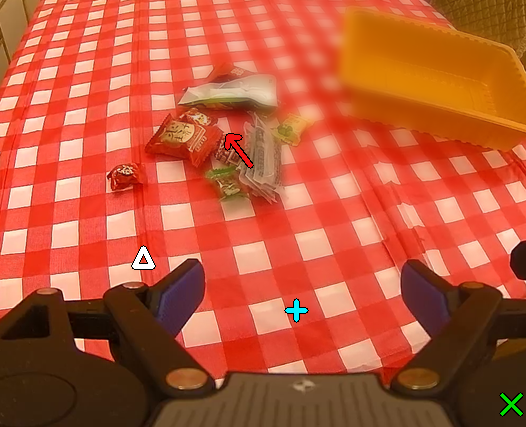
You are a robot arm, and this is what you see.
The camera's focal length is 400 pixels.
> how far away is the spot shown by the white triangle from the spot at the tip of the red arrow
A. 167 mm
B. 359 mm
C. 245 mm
A
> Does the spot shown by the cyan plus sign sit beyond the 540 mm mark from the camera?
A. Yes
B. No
B
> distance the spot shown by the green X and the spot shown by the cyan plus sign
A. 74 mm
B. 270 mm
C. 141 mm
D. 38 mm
B
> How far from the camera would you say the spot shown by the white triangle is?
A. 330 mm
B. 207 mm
A
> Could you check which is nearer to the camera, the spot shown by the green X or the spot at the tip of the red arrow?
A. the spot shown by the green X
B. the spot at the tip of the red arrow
A
